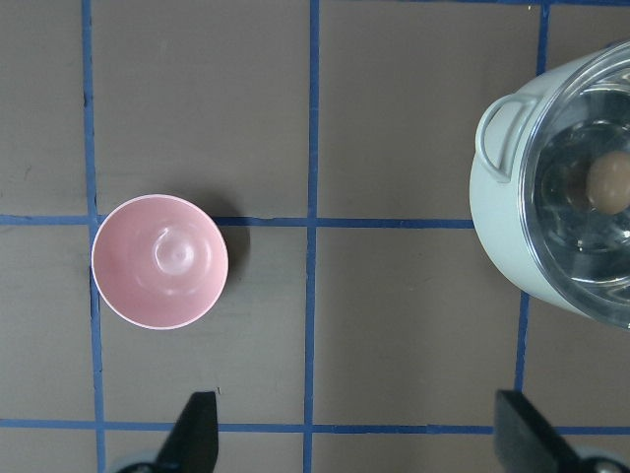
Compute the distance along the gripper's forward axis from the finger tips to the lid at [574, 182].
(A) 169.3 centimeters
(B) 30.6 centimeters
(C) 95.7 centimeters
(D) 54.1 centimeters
(B) 30.6 centimeters
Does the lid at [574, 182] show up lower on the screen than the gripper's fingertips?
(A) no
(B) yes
(A) no
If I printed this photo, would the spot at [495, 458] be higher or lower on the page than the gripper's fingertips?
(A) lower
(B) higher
(A) lower
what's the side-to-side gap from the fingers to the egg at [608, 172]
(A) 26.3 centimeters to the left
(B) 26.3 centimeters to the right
(B) 26.3 centimeters to the right
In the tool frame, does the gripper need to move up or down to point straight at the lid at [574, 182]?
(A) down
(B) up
(B) up
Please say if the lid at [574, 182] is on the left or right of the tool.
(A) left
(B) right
(B) right
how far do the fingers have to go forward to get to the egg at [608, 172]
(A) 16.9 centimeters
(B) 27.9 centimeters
(B) 27.9 centimeters
